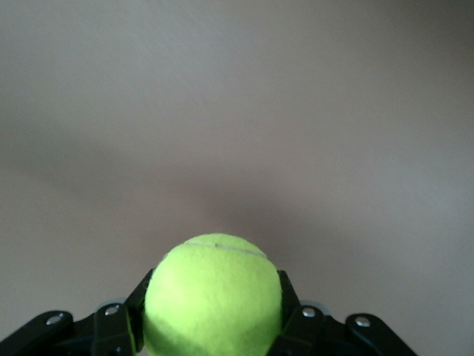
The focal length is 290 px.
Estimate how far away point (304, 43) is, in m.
0.29
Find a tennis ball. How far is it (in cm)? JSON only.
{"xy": [212, 297], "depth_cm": 12.0}
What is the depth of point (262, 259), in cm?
14.4
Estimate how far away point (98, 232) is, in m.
0.32
